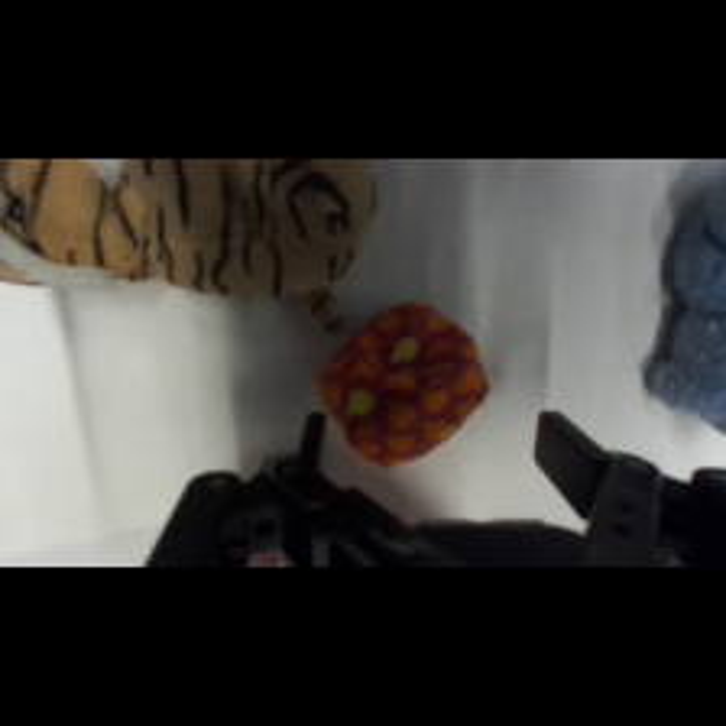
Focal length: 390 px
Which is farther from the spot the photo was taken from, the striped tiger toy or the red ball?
Looks like the red ball.
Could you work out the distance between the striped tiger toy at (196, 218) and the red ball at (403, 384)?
It's about 9 cm.
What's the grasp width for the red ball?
The red ball: about 7 cm.
